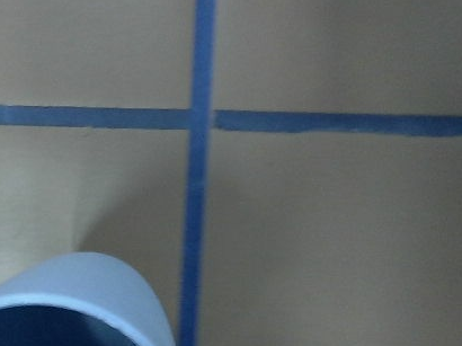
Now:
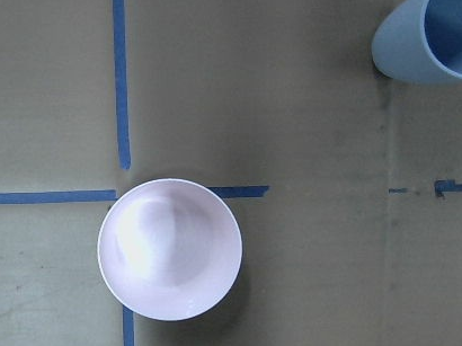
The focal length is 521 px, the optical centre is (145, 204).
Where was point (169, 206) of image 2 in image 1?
out of view
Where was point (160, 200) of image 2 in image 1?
out of view
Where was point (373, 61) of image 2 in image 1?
out of view
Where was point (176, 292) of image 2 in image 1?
out of view
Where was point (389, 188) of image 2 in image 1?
out of view
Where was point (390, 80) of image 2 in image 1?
out of view
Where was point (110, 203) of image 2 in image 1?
out of view
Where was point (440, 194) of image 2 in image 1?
out of view
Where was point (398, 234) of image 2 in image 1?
out of view
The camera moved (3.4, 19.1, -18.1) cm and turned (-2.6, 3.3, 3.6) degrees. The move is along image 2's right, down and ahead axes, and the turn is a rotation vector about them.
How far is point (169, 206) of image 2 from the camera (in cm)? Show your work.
In image 1: out of view, so can't triangulate
Estimated depth ≈ 46.5 cm
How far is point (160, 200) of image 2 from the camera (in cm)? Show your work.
In image 1: out of view, so can't triangulate
Estimated depth ≈ 46.2 cm
